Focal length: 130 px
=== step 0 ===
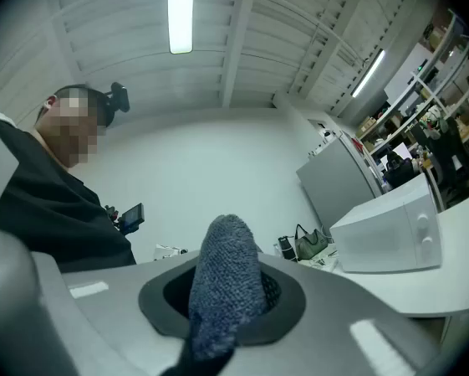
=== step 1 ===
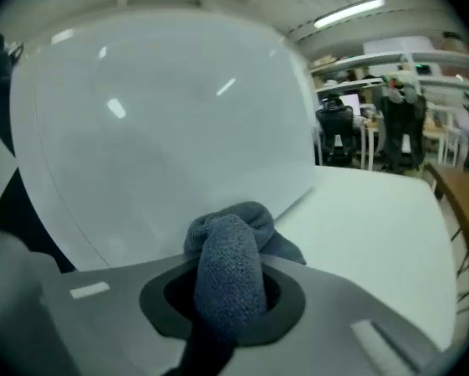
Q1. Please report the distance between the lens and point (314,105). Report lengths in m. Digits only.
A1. 1.672

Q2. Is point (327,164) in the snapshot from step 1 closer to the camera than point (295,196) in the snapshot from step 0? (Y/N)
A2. N

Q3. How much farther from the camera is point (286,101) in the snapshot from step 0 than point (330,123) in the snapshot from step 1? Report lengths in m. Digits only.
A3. 0.333

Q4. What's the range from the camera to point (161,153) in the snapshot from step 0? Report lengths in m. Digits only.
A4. 1.078

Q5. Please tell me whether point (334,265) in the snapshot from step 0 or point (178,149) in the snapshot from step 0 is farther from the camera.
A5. point (178,149) in the snapshot from step 0

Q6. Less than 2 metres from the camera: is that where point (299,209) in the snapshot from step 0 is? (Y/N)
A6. Y

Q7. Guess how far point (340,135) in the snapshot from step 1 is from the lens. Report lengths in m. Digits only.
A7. 1.247

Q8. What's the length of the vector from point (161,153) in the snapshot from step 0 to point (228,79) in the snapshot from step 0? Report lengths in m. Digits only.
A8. 1.094

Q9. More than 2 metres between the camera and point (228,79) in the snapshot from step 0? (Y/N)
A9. N

